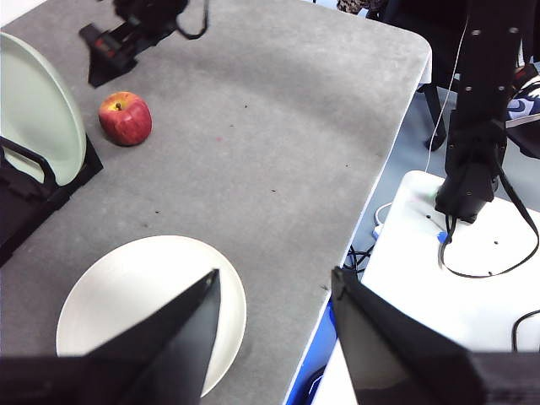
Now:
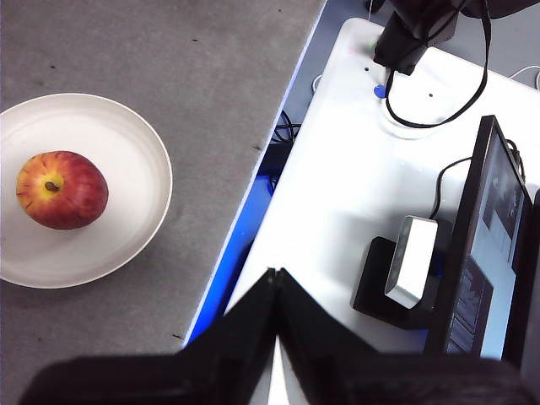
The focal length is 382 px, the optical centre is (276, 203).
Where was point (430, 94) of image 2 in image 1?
[495, 242]
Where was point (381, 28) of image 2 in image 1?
[441, 179]
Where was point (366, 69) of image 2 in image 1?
[428, 216]
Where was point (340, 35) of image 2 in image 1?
[402, 186]
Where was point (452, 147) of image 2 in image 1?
[525, 296]
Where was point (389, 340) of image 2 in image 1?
out of view
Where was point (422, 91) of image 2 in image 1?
[486, 239]
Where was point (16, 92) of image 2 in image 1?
[125, 232]
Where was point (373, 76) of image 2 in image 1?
[435, 223]
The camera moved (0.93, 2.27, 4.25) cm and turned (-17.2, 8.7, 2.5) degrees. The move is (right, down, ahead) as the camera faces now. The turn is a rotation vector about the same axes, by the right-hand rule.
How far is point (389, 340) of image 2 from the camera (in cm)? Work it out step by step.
Match in image 1: out of view, so can't triangulate
Depth ~ 41.3 cm
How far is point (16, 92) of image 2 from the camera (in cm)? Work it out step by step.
Match in image 1: (125, 232)
Lens distortion: small
Corrected for the turn = (125, 232) rotated by (17.2, -8.7, -2.5) degrees = (48, 122)
Parallax in x = 48 - 16 = 32 px
Pixels from centre = 48 - 276 = -228 px
Depth = (focal length * move right - pixels from centre * move ahead) / parallax = (382 * 0.93 - (-228) * 4.25) / 32 = (355.26 - (-969)) / 32 = 1324.26 / 32 = 41.4 cm
